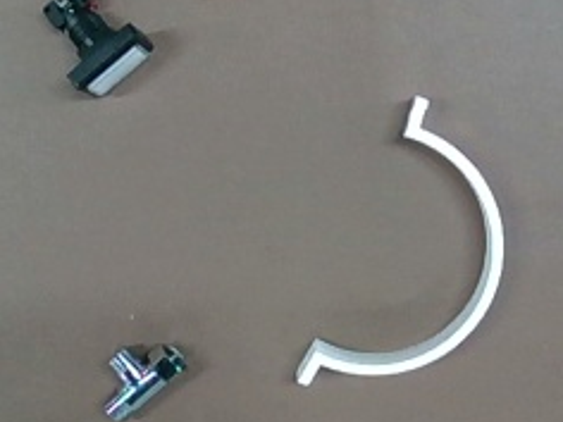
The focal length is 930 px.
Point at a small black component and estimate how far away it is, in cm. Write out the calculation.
Location: (108, 53)
Edges: (45, 6), (127, 75)
Size in pixels = sqrt((127 - 45)^2 + (75 - 6)^2) = 107 px
Actual size: about 6.5 cm
Depth = focal length * actual size / size in pixels = 930 * 6.5 / 107 = 56.5 cm
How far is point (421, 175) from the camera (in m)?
0.582
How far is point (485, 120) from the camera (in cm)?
57.7
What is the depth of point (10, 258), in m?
0.594
